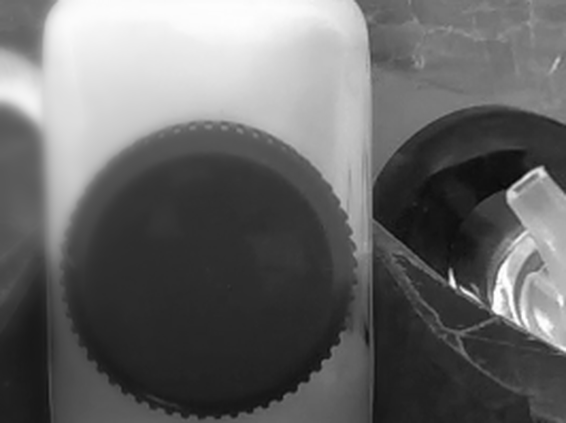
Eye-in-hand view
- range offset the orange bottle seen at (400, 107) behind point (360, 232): 2.9 in
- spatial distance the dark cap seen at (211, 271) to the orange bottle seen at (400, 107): 3.9 in
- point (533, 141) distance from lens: 6.6 in
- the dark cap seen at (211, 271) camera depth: 4.2 in
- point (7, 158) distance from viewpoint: 11.2 in
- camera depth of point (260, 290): 4.2 in
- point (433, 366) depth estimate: 3.5 in
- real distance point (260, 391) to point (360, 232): 1.1 in
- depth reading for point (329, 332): 4.3 in
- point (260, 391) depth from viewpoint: 4.3 in
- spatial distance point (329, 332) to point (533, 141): 3.1 in
